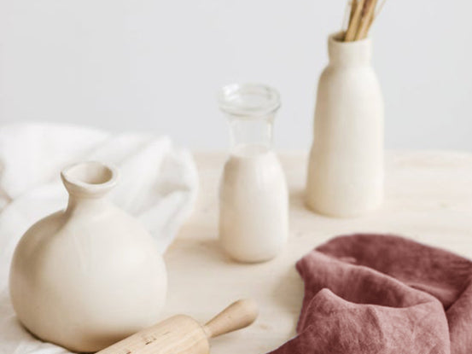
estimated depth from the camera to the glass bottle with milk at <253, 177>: 1.501 metres
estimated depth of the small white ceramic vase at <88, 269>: 1.317 metres
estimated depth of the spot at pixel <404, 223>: 1.628 metres
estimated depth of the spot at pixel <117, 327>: 1.347 metres
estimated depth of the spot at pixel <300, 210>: 1.656 metres
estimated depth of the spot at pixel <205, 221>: 1.633 metres
